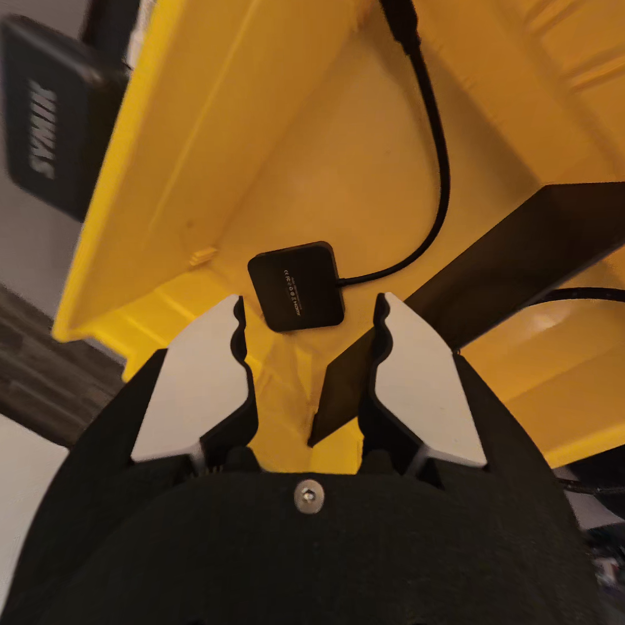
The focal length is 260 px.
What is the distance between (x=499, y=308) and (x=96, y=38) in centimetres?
26.1

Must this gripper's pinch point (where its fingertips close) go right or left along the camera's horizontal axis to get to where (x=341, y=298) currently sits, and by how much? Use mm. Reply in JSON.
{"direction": "right", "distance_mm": 23}

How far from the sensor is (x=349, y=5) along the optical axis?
11.6cm

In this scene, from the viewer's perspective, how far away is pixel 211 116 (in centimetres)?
9.8

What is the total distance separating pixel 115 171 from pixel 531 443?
0.140 metres

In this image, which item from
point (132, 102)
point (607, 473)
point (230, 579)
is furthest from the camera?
point (607, 473)

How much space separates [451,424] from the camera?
0.067m

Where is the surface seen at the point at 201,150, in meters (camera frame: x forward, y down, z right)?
(0.107, -0.066, -0.045)

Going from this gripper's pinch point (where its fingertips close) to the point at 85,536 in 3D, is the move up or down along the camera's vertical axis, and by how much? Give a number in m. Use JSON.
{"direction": "down", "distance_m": 0.049}

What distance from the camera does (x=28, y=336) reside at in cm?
139.5

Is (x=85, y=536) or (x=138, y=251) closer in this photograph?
(x=85, y=536)

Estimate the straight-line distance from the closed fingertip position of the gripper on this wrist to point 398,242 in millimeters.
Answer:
76

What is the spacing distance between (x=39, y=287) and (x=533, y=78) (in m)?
0.373

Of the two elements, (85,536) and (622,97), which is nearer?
(85,536)

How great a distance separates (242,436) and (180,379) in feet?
0.083

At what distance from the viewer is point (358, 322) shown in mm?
207

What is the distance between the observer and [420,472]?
0.207 ft

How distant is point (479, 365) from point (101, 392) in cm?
193.9

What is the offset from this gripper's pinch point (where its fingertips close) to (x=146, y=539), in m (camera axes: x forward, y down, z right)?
(-0.100, 0.046, -0.027)

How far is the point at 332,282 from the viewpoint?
18.1 cm

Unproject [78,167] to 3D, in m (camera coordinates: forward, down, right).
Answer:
(0.127, -0.070, -0.113)

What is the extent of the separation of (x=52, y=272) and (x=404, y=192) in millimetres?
299

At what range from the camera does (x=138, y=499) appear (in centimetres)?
5.2

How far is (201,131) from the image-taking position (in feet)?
0.327

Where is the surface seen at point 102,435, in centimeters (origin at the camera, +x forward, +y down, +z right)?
(6.3, 2.9, -5.0)

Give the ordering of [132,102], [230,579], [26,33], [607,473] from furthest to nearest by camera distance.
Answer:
1. [607,473]
2. [26,33]
3. [132,102]
4. [230,579]

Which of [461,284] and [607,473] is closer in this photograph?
[461,284]
